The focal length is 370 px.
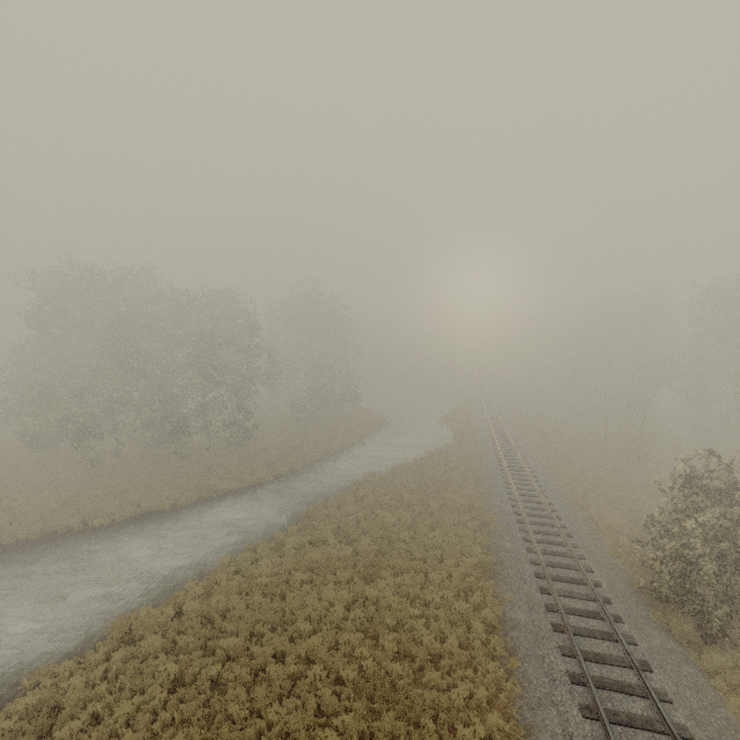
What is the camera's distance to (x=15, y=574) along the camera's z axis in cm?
1656

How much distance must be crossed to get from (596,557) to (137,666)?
1855 centimetres

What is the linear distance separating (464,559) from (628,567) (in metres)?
7.66

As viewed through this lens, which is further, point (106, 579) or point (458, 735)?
point (106, 579)

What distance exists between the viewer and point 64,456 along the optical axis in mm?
31781

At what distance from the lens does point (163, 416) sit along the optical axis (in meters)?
29.8

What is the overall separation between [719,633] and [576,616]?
439 centimetres

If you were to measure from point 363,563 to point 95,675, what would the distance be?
989cm

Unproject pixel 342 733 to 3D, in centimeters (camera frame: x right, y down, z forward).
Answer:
(-71, 954, 971)

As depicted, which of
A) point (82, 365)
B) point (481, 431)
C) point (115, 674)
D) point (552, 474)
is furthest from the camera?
point (481, 431)

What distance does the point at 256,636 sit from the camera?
12.9 m

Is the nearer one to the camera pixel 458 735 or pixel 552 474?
pixel 458 735

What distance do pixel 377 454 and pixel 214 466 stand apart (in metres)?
14.3

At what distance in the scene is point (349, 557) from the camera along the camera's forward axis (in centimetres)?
1702

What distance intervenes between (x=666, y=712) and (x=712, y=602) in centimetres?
494

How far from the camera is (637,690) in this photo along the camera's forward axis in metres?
10.3

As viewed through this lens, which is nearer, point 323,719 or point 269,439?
point 323,719

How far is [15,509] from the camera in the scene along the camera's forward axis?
70.6ft

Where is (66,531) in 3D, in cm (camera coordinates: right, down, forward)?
(-1650, 877, 2011)

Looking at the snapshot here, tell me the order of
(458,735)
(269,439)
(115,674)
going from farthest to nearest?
1. (269,439)
2. (115,674)
3. (458,735)

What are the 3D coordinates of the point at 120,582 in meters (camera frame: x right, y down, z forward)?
(-10.89, 9.27, 16.17)

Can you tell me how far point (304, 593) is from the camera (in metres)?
15.2
